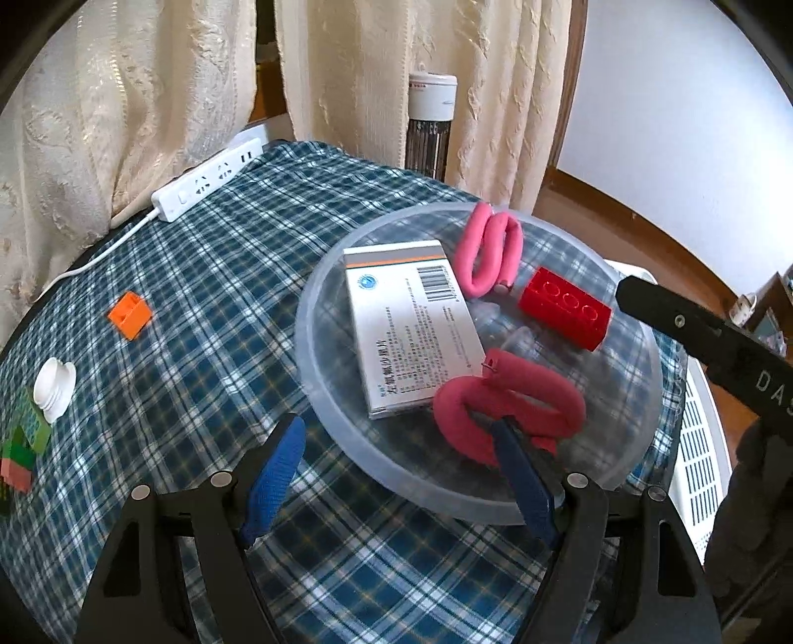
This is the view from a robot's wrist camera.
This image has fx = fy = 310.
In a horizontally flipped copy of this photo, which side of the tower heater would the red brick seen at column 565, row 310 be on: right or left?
left
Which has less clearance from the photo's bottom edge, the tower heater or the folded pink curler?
the folded pink curler
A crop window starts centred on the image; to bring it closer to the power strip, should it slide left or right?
left
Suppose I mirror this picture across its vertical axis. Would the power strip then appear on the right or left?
right
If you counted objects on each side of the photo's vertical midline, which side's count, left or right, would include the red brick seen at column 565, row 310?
right
